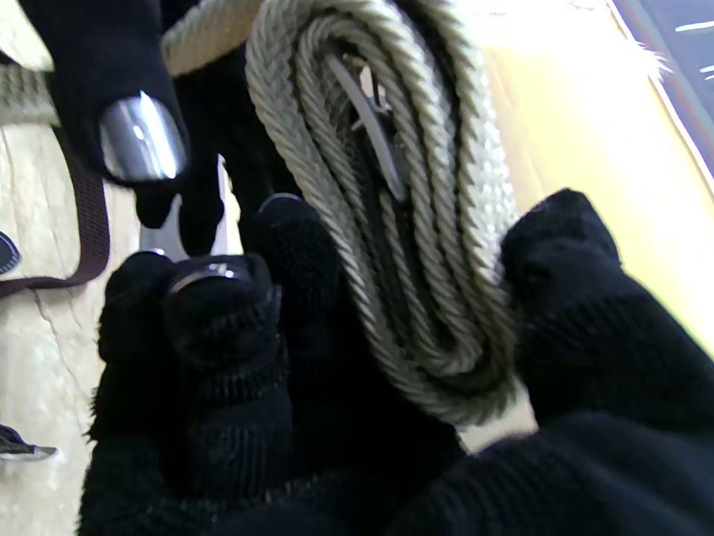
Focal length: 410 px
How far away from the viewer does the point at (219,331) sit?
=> Close to 7.1 centimetres.
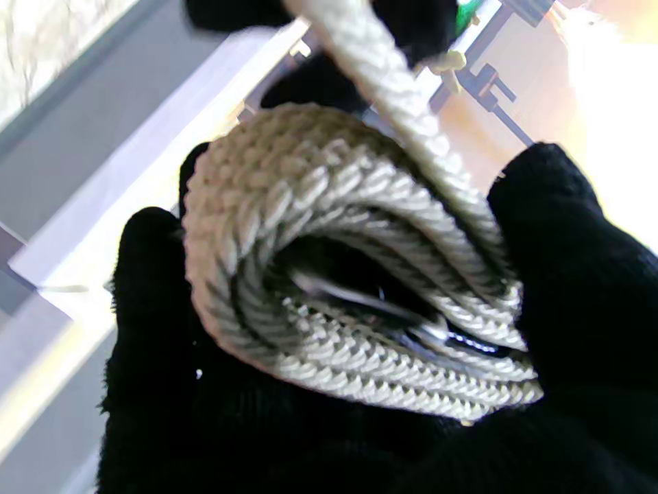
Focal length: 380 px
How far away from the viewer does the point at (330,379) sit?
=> Close to 8.2 centimetres.
